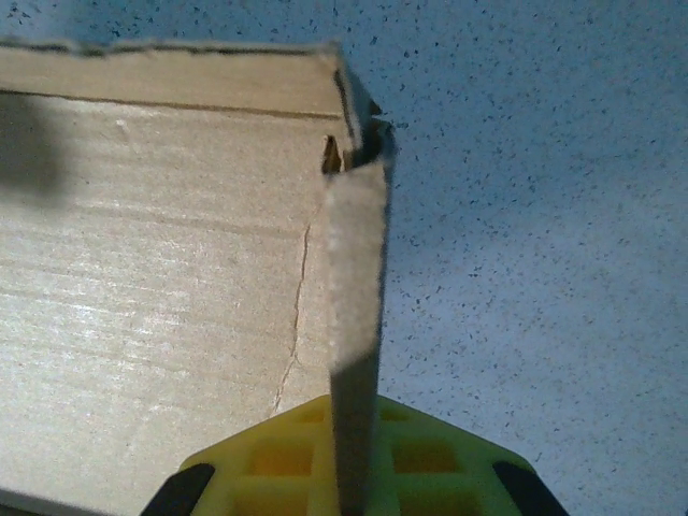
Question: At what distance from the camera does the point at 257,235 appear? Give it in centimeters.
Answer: Approximately 17.8 cm.

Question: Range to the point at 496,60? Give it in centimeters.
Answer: That's 25.3 cm.

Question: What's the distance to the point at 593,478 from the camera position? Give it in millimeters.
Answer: 330 mm from the camera.

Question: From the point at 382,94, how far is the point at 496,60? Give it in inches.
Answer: Best guess: 3.2 in.

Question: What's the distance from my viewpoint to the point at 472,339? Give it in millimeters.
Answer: Its depth is about 271 mm.

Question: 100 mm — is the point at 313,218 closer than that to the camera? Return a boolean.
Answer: false

